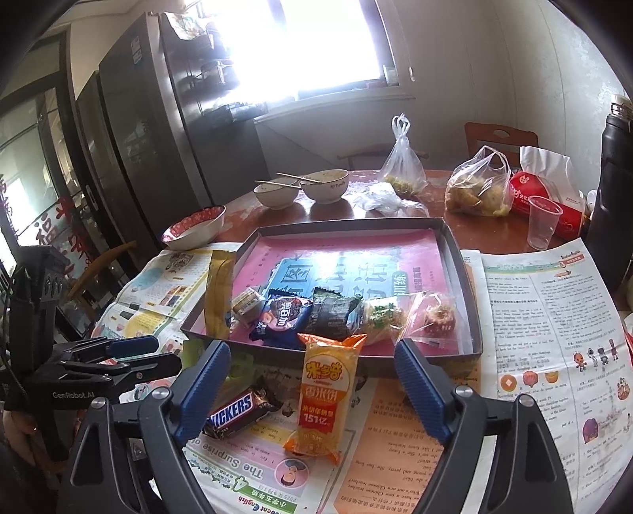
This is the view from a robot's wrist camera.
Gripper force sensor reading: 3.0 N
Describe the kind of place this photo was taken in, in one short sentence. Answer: It looks like a home dining area or kitchen with a window.
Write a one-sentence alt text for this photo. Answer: A gripper reaches toward packaged snacks in and around a shallow tray on a newspaper-covered table.
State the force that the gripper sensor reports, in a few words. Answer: 3.0 N
distance from camera to the black packet at (336, 316)? Roughly is fine. Answer: ~8 inches
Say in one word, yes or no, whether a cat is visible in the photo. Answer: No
Given the spot at (396, 339) and the point at (285, 316), return the one farther from the camera. Answer: the point at (285, 316)
Can you tell how far the orange rice-cracker pack at (328, 391) is from the camera? Roughly is fine. Answer: ~6 inches
